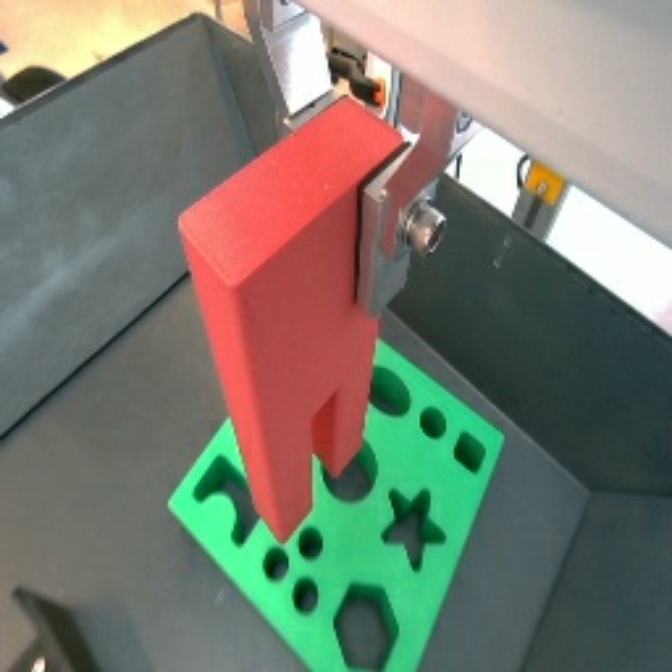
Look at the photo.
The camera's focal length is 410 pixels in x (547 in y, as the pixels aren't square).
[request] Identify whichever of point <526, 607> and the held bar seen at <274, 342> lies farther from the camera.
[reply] point <526, 607>
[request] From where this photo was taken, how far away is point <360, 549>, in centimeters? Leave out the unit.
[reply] 35.4
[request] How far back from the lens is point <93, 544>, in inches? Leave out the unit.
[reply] 15.7
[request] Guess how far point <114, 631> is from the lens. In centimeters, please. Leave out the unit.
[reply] 36.7
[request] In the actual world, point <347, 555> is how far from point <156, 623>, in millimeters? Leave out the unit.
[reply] 183
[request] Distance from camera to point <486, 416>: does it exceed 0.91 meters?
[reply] No.
